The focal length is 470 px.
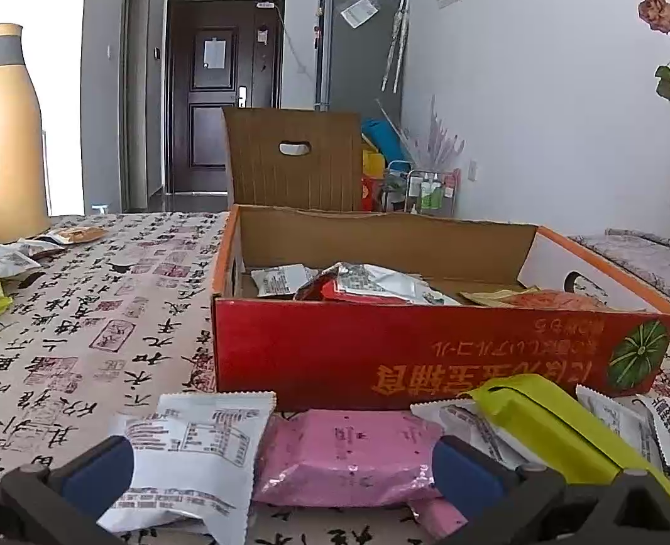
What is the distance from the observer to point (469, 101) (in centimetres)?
201.0

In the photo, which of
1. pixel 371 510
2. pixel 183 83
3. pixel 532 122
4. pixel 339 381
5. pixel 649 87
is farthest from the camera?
pixel 183 83

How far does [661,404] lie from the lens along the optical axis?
0.234 meters

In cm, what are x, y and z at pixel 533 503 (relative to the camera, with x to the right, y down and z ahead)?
(3.9, 4.2, 7.6)

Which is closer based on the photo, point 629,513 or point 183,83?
point 629,513

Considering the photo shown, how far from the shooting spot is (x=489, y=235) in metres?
0.476

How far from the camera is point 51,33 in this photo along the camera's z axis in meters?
2.097

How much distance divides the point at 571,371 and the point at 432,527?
0.162m

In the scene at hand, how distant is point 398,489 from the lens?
6.84 inches

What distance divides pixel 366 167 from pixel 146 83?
2.262 meters

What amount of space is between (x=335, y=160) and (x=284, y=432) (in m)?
1.121

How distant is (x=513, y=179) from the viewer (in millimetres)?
1653

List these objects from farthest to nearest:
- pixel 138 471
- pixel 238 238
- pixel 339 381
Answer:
pixel 238 238
pixel 339 381
pixel 138 471

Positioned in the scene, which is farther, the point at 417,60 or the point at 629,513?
the point at 417,60

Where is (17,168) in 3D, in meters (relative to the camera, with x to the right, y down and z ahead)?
(-0.407, -0.149, 0.503)

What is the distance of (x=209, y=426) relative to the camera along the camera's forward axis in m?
0.180

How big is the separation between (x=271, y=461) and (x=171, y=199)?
4.266m

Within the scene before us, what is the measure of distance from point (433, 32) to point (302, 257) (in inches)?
95.35

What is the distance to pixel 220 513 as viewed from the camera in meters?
0.148

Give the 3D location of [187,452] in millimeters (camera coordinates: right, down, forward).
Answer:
(-57, 69, 167)

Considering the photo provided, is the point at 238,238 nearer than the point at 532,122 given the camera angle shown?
Yes

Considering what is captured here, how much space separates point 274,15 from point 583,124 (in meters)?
3.910

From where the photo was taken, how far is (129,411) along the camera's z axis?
23.7 centimetres
